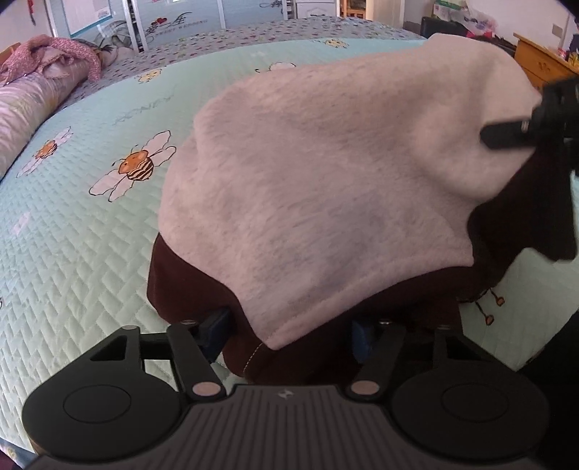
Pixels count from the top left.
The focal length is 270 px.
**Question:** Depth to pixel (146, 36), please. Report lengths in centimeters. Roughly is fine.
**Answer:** The camera is 144 cm from pixel (146, 36).

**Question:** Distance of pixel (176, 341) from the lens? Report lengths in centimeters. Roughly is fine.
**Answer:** The depth is 8 cm.

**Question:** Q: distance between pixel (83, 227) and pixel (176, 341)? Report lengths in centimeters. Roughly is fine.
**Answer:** Close to 27 cm.

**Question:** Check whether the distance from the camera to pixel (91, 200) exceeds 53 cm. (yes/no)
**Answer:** no

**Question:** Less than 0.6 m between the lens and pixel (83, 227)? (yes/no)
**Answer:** yes

